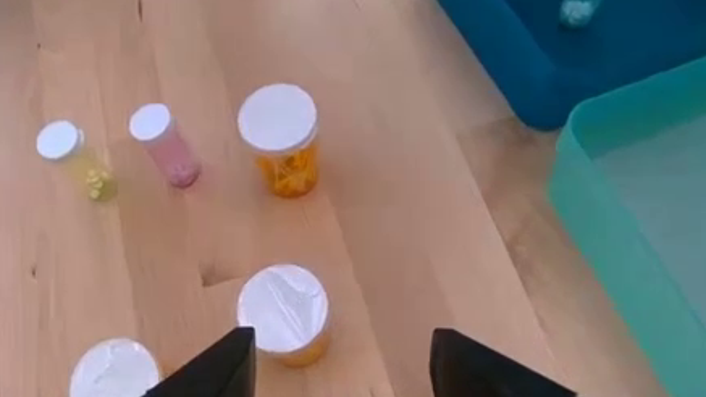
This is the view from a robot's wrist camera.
Which way should the bottle located at column 62, row 146 slide to reach the nearer side edge of the photo, right or left? left
Which side of the photo is the bottle located at column 62, row 146 on, left or right? left
